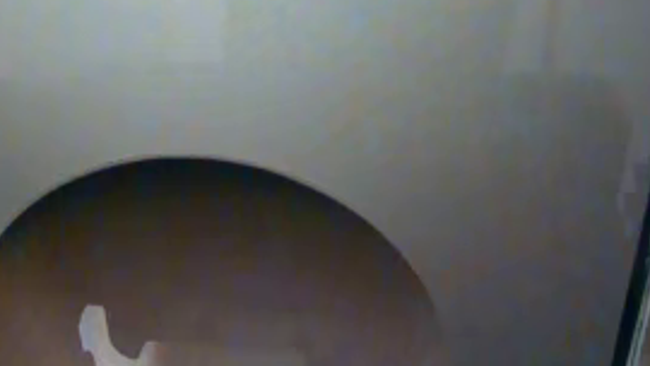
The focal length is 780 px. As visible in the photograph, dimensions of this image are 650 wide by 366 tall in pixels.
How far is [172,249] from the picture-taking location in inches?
2.91

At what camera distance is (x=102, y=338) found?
77 mm

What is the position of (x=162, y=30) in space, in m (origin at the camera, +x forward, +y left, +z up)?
(0.067, 0.014, 0.013)

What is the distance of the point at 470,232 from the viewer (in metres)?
0.07

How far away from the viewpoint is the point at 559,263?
75 mm

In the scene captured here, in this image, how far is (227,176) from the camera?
0.07 metres

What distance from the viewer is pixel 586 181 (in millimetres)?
72

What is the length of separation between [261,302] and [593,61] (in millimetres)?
37

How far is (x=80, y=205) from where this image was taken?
7.2cm

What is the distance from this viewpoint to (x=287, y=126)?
7.0 centimetres

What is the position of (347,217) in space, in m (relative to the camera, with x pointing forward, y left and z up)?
(0.073, -0.002, -0.003)

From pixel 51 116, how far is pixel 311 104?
0.02m

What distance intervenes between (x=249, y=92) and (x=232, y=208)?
0.01 meters

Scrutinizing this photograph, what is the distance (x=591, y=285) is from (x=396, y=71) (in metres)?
0.03

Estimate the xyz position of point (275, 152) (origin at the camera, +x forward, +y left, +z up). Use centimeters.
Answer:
(7.1, 0.4, 0.3)

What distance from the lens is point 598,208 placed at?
0.240 ft
